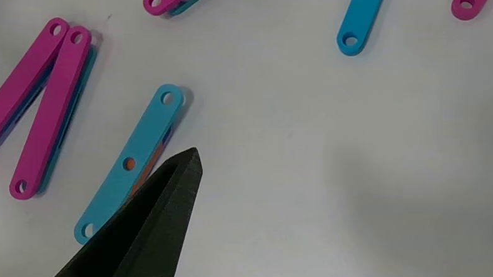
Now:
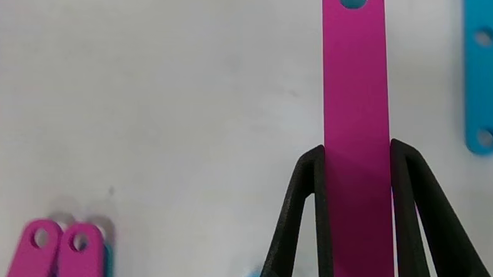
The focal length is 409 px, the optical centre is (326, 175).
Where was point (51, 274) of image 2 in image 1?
[55, 54]
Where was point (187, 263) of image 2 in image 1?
[136, 73]
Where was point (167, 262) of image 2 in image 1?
[125, 70]
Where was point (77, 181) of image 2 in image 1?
[91, 5]
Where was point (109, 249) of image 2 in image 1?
[94, 51]
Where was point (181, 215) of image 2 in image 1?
[143, 43]
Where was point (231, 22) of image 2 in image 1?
out of view
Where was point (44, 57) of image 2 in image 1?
out of view
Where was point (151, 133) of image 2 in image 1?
out of view
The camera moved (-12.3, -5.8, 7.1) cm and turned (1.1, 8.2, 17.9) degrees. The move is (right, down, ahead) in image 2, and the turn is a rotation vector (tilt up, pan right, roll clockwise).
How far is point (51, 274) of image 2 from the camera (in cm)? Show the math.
In image 1: (55, 54)
Lens distortion: small
Without the rotation = (55, 54) rotated by (-1.1, -8.2, -17.9) degrees = (-64, 157)
Parallax in y = 157 - 274 = -117 px
Pixels from centre = 157 - 175 = -18 px
Depth = (focal length * move down - pixels from centre * move ahead) / parallax = (409 * (-5.8) - (-18) * 7.1) / (-117) = (-2372.2 - (-127.8)) / (-117) = -2244.4 / (-117) = 19.2 cm
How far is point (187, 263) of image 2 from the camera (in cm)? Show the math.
In image 1: (136, 73)
Lens distortion: small
Without the rotation = (136, 73) rotated by (-1.1, -8.2, -17.9) degrees = (37, 151)
Parallax in x = 37 - 187 = -150 px
Pixels from centre = 37 - 326 = -289 px
Depth = (focal length * move right - pixels from centre * move ahead) / parallax = (409 * (-12.3) - (-289) * 7.1) / (-150) = (-5030.7 - (-2051.9)) / (-150) = -2978.8 / (-150) = 19.9 cm
